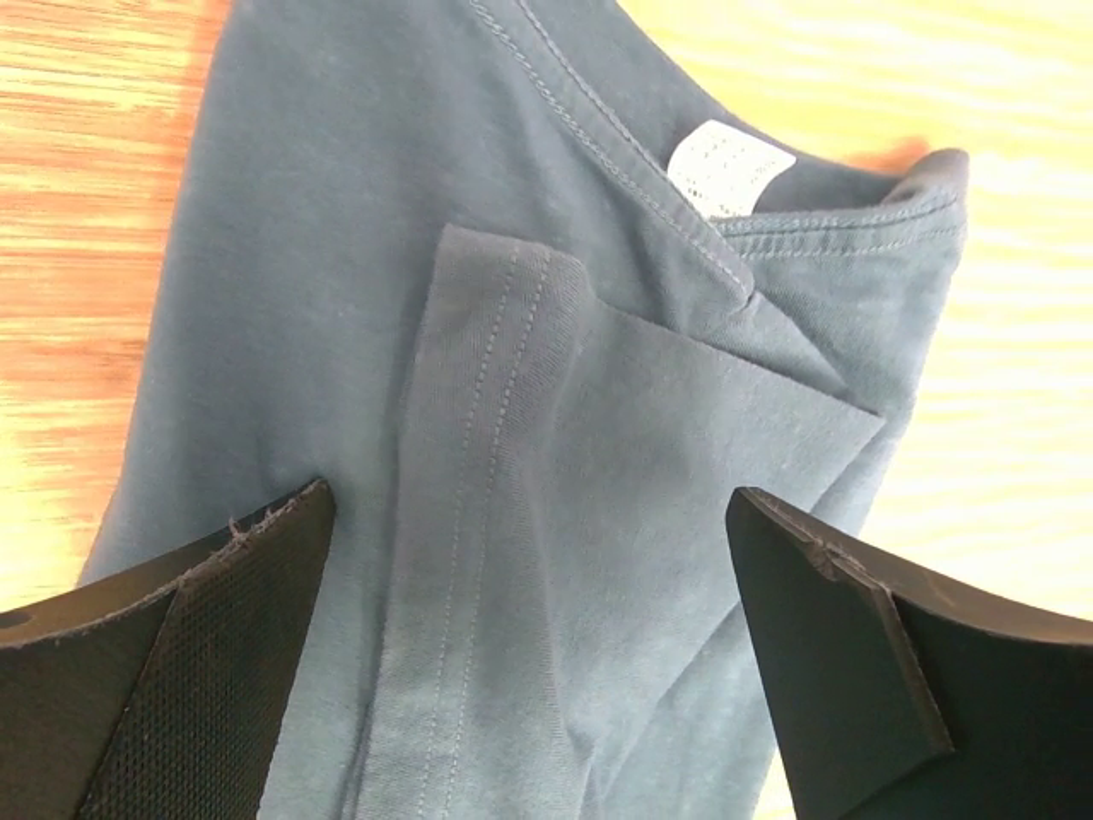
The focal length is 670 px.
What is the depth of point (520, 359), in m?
0.147
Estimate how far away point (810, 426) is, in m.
0.178
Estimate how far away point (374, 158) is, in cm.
13.4
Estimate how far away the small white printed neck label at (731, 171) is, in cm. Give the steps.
Actual size ≈ 2.3 cm
Endpoints: (688, 136), (759, 195)
Size in pixels = √((759 - 688)² + (195 - 136)²) = 92 px
Depth = focal length · actual size / size in pixels = 670 · 2.3 / 92 = 16.7 cm
